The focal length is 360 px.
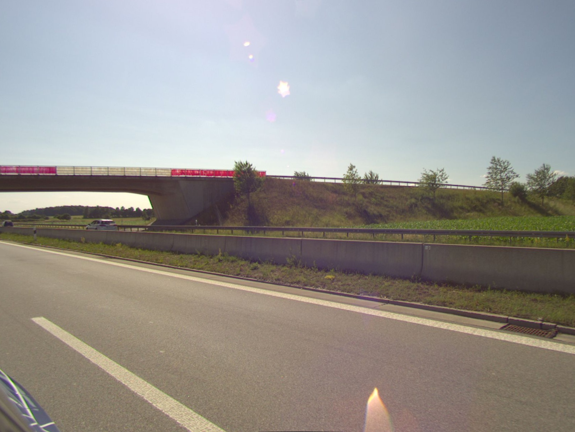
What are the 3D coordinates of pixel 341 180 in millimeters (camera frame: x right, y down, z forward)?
(9316, -5893, 61275)

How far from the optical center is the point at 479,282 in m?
6.68

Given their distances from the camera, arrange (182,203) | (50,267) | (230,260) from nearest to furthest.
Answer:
(230,260) → (50,267) → (182,203)

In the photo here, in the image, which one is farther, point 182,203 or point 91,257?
point 182,203

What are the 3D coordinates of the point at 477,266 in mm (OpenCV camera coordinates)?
(3694, 958, 6829)

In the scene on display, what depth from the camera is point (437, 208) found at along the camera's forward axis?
60597 mm

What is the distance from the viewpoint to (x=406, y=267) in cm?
777

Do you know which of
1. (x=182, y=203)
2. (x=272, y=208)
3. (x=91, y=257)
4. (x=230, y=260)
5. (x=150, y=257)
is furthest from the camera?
(x=182, y=203)

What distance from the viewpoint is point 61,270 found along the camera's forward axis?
1127 centimetres

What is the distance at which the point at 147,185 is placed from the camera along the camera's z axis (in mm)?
51518

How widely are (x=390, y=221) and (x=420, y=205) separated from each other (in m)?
10.8

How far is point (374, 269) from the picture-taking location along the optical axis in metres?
8.33

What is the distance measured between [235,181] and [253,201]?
3.69 meters

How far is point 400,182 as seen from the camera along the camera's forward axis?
66089 millimetres

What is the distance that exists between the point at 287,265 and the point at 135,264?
5651mm

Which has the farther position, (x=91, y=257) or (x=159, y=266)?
(x=91, y=257)

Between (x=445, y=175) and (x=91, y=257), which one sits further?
(x=445, y=175)

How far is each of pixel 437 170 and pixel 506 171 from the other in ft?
64.9

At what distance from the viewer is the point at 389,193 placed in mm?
61795

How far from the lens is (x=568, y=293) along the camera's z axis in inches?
225

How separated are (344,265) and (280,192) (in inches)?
1703

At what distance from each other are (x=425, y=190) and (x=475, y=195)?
53.7ft

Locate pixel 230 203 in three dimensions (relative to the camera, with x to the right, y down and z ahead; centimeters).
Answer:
(-771, -157, 4892)
